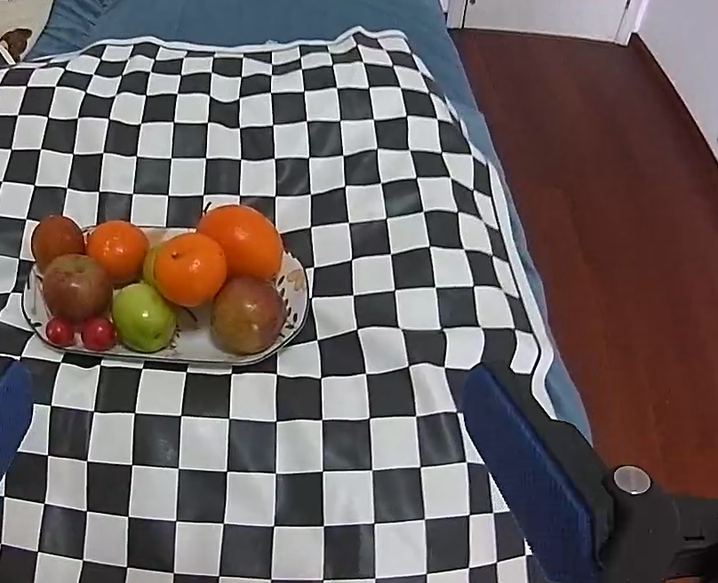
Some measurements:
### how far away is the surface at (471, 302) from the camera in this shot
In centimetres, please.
52.0 centimetres.

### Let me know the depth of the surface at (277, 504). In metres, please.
0.412 metres.

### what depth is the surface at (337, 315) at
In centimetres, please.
50.8 centimetres.

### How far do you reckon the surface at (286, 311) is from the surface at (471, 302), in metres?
0.177 metres.

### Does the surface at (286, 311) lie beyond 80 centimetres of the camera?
Nope.

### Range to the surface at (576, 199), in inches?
65.5 inches.

